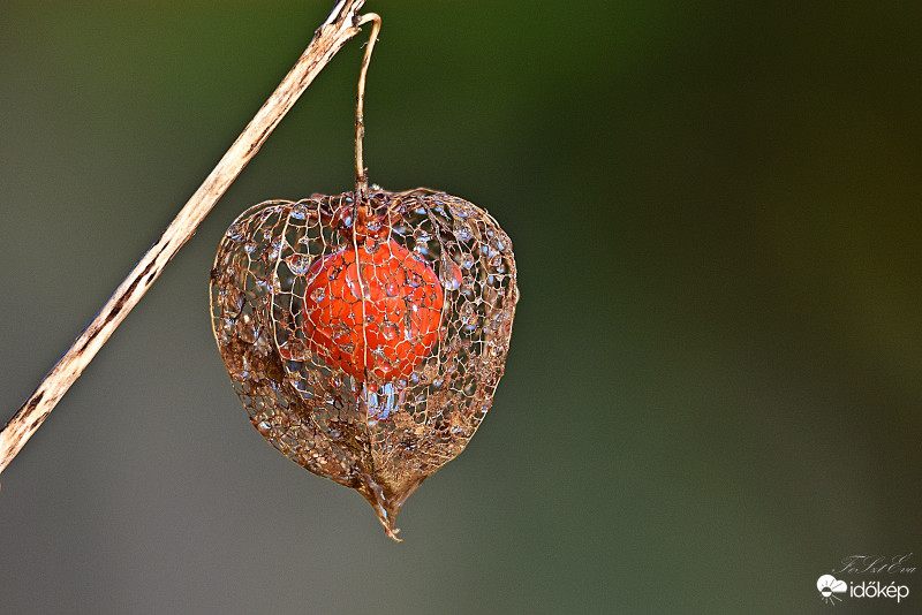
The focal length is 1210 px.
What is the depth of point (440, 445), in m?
0.153
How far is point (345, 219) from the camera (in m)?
0.150
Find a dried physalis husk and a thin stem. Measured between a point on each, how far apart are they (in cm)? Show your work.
Dried physalis husk: pixel (367, 331), depth ≈ 14.5 cm
Thin stem: pixel (362, 109), depth ≈ 15.9 cm
Difference across the image ≈ 2.9 cm
Depth difference = 15.9 - 14.5 = 1.4 cm
Distance = √(difference across the image² + depth difference²) = √(2.9² + 1.4²) = 3.2 cm
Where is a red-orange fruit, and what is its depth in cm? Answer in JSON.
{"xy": [372, 311], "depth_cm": 14.5}
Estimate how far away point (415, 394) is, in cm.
15.2
